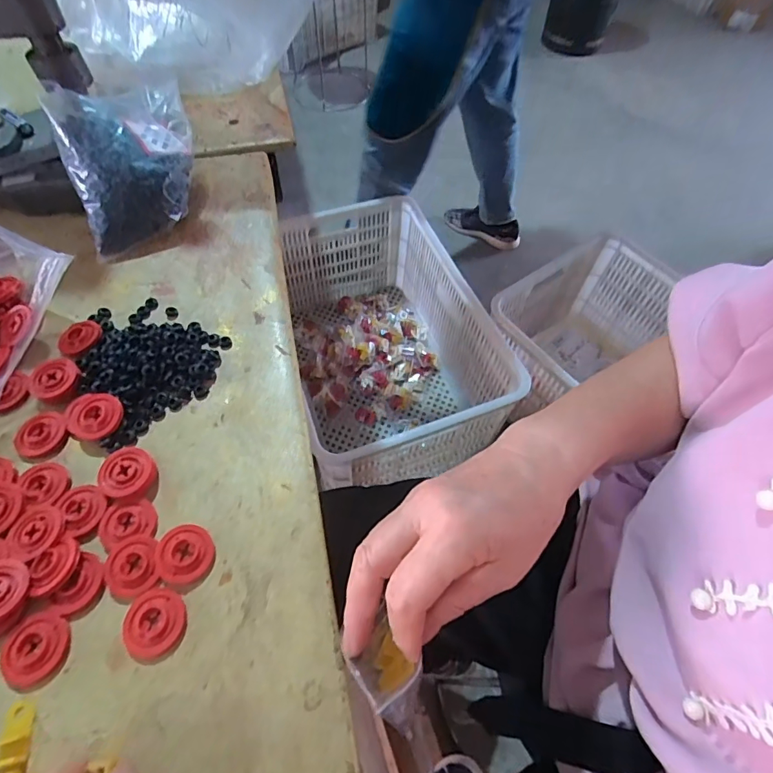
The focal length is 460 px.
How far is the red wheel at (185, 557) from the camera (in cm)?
27.8
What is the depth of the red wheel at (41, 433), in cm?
32.1
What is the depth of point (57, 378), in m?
0.337
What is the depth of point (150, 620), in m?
0.255
